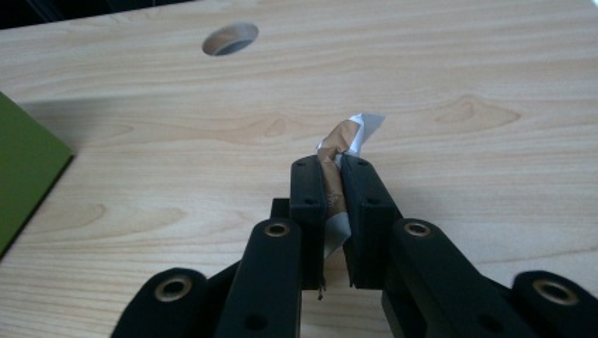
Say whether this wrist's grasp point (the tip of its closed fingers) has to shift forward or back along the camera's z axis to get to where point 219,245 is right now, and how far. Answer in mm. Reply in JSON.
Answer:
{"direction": "forward", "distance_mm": 29}

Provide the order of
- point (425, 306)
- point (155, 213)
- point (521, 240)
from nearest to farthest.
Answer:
point (425, 306) < point (521, 240) < point (155, 213)

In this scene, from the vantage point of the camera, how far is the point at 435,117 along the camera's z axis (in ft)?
0.528

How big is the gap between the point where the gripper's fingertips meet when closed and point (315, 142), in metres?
0.060

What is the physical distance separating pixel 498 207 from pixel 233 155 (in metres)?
0.132

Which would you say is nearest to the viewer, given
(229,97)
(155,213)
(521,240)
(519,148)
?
(521,240)

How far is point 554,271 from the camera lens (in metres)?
0.108

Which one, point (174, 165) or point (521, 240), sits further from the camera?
point (174, 165)

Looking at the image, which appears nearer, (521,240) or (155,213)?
(521,240)

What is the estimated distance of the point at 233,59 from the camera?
237 millimetres

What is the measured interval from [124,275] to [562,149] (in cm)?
20.7

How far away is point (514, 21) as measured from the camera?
19.5 centimetres

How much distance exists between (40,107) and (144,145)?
137 mm

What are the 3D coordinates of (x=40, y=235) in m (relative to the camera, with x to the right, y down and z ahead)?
(-0.142, 0.037, 0.168)

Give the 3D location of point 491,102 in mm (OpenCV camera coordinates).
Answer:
(102, -36, 159)

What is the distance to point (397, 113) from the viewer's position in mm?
168

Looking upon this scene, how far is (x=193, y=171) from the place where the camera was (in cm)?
17.4

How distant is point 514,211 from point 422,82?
89 mm

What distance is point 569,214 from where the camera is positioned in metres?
0.118

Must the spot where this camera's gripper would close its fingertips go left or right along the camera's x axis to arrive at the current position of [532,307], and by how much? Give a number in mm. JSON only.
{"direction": "right", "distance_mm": 33}

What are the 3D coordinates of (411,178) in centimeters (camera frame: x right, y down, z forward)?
(5.3, 0.4, 14.2)

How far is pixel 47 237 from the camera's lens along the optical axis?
0.166 meters

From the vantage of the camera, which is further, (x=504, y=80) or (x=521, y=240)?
(x=504, y=80)

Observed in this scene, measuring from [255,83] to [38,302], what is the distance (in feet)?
0.552

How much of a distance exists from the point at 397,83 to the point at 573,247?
115 mm

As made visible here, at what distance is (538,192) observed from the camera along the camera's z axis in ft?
0.413

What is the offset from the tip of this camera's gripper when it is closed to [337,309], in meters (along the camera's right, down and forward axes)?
(0.006, 0.044, 0.002)
